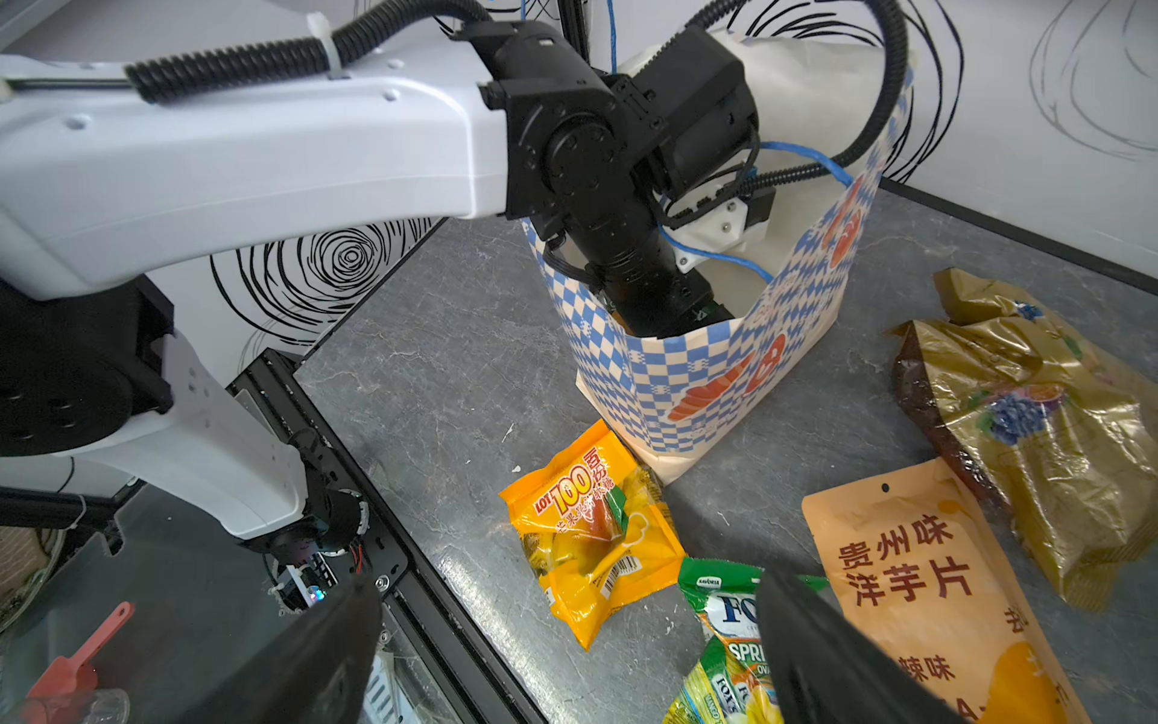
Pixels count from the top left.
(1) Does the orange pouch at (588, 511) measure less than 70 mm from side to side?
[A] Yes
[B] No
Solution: B
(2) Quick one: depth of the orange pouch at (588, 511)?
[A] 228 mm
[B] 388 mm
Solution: B
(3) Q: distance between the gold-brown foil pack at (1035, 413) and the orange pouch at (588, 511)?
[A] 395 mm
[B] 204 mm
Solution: A
